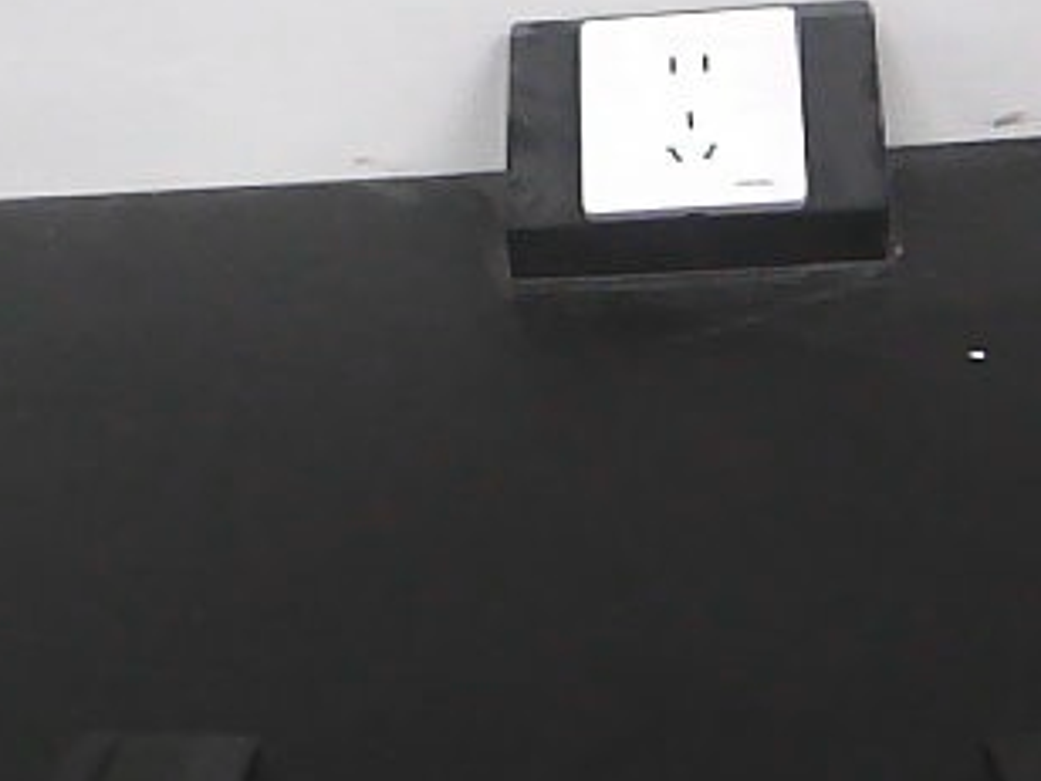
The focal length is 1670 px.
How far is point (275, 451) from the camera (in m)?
0.587
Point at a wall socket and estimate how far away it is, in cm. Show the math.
Position in the image: (691, 96)
Edges: (584, 119), (803, 106)
Apparent span = √((803 − 584)² + (119 − 106)²) = 219 px
True span ≈ 8.6 cm
Distance from the camera = focal length × true span ÷ apparent span = 1670 × 8.6 ÷ 219 = 65.6 cm
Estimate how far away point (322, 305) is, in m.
0.657
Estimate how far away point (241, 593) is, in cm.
53.1
